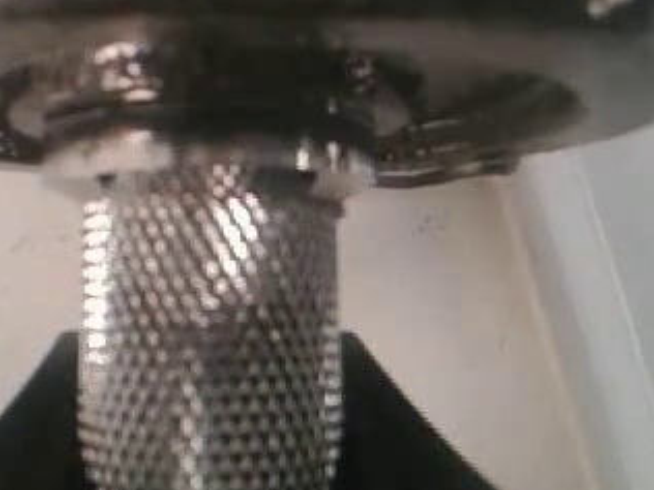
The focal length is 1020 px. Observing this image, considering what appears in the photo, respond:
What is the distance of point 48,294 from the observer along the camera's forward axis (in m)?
0.171

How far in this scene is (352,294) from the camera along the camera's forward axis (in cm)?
18.1

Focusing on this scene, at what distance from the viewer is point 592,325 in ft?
0.618

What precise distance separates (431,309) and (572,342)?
0.080 feet

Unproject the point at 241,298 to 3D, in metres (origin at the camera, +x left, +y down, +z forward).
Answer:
(0.006, 0.004, 0.078)

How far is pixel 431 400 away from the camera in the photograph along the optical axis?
180 millimetres

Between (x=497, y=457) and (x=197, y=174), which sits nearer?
(x=197, y=174)

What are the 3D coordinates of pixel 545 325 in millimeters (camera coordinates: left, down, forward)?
(-37, 13, 186)

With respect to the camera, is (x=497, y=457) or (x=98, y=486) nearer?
(x=98, y=486)

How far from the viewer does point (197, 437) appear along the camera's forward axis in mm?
79

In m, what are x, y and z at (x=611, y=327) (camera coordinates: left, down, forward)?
(-0.049, 0.014, 0.189)

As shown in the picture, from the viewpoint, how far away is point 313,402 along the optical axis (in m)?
0.082

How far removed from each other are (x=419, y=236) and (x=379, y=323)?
1.7cm

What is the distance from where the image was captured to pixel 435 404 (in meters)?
0.180

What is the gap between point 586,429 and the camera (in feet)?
0.600

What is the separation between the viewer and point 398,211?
0.185 metres

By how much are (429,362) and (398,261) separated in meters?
0.018

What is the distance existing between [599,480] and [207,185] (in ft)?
0.412

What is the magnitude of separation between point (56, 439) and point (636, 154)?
14.6cm
